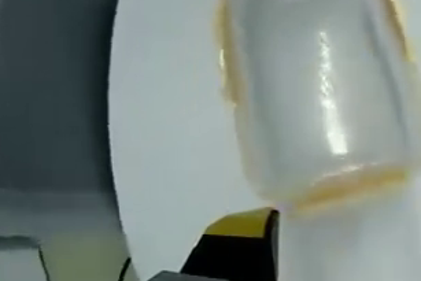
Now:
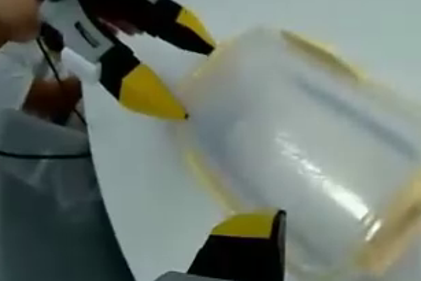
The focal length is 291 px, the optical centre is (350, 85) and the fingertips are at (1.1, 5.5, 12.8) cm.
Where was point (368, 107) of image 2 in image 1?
[401, 84]
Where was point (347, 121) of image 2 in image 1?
[383, 83]
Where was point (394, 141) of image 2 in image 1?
[403, 128]
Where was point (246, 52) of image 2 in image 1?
out of view
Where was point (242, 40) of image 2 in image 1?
out of view
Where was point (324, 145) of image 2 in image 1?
[351, 86]
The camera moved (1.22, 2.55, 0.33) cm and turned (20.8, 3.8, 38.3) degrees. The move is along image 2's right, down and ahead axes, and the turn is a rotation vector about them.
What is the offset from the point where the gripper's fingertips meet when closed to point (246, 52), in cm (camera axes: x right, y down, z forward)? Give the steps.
In image 1: out of view, so can't triangulate
Depth ≈ 29.4 cm
Right of the camera ≈ -11.1 cm
Down from the camera ≈ -3.5 cm
From the fingertips = (right, down, depth) − fingertips = (-11.1, -3.5, 29.4) − (1.1, 5.5, 12.8) = (-12.2, -9.0, 16.6) cm
If I closed now, would that point be between the fingertips? no
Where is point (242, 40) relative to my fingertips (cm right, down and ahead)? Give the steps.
In image 1: out of view, so can't triangulate
Depth ≈ 31.2 cm
Right of the camera ≈ -12.3 cm
Down from the camera ≈ -5.1 cm
From the fingertips = (right, down, depth) − fingertips = (-12.3, -5.1, 31.2) − (1.1, 5.5, 12.8) = (-13.4, -10.6, 18.4) cm
If I closed now, would that point be between the fingertips? no
